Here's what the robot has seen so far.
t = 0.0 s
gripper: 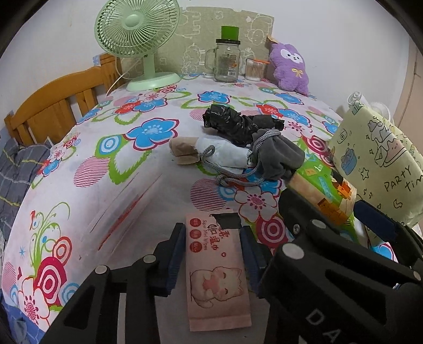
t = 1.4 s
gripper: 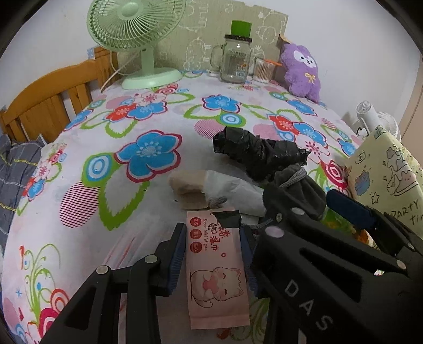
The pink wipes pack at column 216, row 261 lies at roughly 0.097 m from the camera.
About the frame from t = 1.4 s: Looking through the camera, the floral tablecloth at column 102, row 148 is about 0.190 m away.
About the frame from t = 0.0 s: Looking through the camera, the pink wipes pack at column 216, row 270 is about 0.093 m away.
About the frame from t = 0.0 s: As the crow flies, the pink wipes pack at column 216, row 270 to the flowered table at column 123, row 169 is 0.147 m.
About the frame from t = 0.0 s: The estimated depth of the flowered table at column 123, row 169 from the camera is 0.173 m.
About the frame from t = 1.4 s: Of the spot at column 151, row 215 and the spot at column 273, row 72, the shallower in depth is the spot at column 151, row 215.
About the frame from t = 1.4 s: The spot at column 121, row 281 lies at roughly 0.057 m from the camera.
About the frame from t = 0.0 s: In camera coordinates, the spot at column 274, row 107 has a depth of 0.325 m.
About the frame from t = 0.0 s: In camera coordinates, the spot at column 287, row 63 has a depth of 0.424 m.
